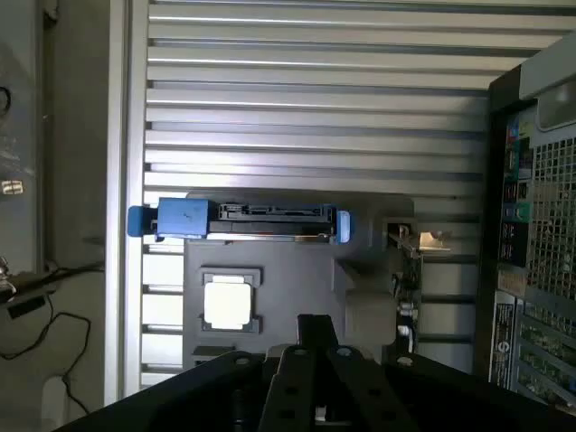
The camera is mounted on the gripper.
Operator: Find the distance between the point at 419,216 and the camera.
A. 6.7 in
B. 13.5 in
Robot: B
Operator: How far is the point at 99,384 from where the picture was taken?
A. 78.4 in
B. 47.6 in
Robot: B
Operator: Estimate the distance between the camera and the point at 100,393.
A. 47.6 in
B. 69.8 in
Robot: A
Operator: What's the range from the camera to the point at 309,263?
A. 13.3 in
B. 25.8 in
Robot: A
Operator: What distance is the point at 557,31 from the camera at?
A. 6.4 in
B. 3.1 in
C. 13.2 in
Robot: C
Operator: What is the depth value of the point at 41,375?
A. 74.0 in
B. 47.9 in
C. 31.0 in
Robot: B
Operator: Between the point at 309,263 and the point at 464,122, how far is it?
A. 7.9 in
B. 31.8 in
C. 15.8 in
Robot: A
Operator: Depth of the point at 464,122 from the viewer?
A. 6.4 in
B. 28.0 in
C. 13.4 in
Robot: C
